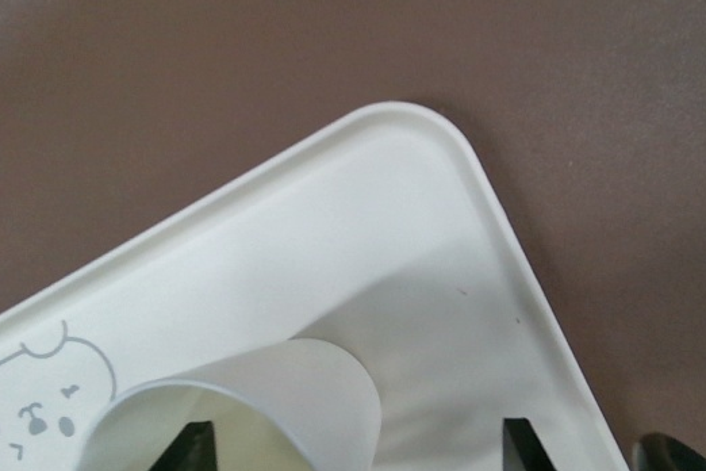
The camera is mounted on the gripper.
* **the tray at [403, 211] from gripper fingertips (inches):** 3
* **TCP delta to the cup at [295, 416] (inches):** left: 1, up: 1, back: 1
